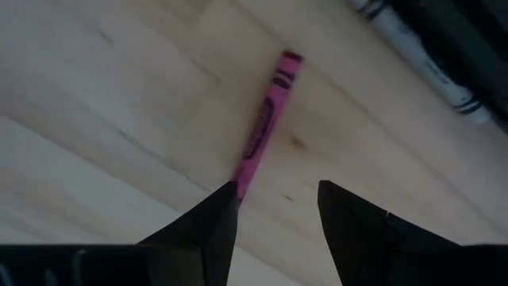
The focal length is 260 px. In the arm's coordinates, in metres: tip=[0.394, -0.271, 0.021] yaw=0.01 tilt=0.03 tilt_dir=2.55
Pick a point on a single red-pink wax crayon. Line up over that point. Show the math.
Single red-pink wax crayon: pixel (264, 126)
Where the gripper would land: (279, 167)
Error right in the image ≈ -0.008 m
Error up in the image ≈ 0.022 m
Image right, in the arm's axes = (cos(yaw), sin(yaw)) = (cos(0.01), sin(0.01)) = (1.000, 0.010)
Image up, in the arm's axes = (-sin(yaw), cos(yaw)) = (-0.010, 1.000)
Move = error right · image right + error up · image up = -0.008 · (1.000, 0.010) + 0.022 · (-0.010, 1.000) = (-0.008, 0.022) m
Goal = tip + move = (0.394, -0.271) + (-0.008, 0.022) = (0.386, -0.249) m
Distance to move = √((-0.008)² + 0.022²) = 0.023 m
Lined up before the move (within 0.02 m)? 0.023 ≥ 0.02, so no
